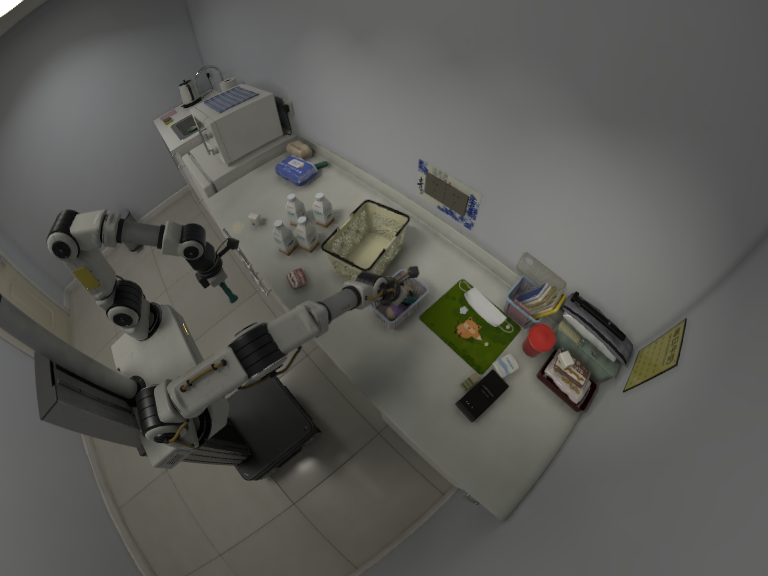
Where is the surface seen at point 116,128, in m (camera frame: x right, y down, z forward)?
(-2.293, -1.368, 1.585)

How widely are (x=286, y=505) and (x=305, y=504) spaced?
0.105 meters

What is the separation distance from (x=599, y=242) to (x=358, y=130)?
92.7 cm

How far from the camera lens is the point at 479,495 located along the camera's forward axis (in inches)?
24.49

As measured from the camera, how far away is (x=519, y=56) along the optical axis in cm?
46.5

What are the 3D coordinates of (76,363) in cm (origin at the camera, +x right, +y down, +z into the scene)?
(-64.2, 15.8, 37.7)

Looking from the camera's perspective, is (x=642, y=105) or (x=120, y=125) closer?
(x=642, y=105)

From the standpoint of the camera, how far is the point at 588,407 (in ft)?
2.326

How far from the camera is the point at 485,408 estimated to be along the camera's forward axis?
729mm

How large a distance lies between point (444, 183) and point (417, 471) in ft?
4.361

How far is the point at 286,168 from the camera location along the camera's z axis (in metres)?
1.237

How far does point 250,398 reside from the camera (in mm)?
1297

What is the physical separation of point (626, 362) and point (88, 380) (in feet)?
4.449

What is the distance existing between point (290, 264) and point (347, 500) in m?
1.180

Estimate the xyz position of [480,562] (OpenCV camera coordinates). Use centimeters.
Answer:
(22.7, 64.6, 47.2)

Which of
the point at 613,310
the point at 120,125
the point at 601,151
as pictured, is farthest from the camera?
the point at 120,125

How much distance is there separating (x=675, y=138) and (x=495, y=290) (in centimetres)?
71.7

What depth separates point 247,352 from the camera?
0.463 meters

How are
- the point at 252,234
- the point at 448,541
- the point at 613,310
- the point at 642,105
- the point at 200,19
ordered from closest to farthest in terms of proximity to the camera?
1. the point at 642,105
2. the point at 613,310
3. the point at 448,541
4. the point at 252,234
5. the point at 200,19

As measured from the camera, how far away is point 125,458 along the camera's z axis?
4.058ft

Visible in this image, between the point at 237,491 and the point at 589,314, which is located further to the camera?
the point at 237,491

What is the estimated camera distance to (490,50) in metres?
0.502

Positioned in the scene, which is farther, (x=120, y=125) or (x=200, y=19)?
(x=120, y=125)
